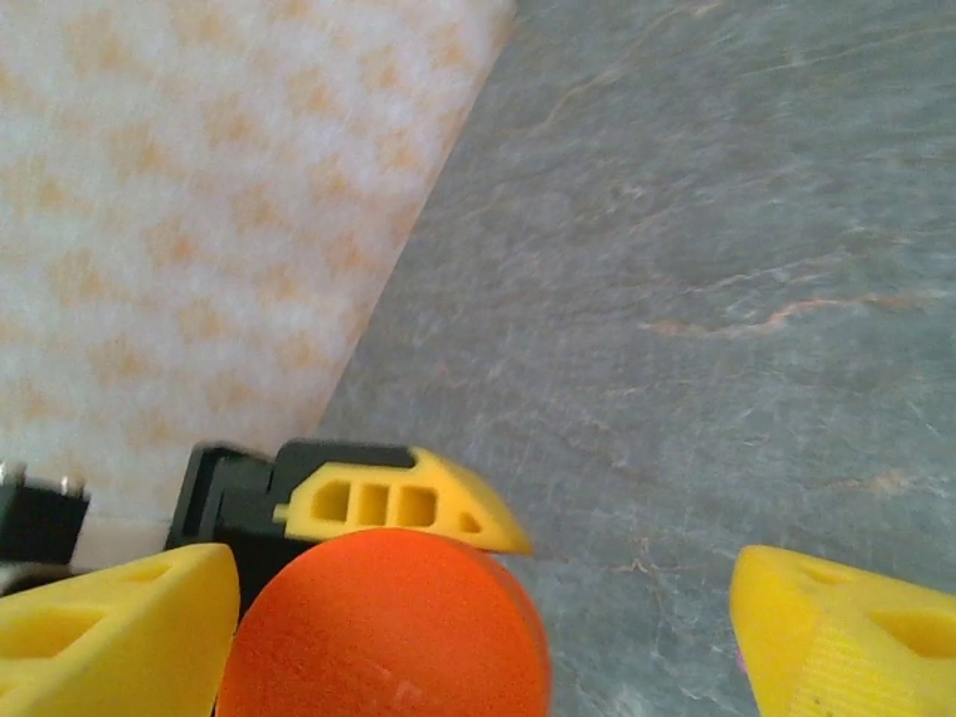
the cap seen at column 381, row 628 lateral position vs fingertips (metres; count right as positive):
-0.016
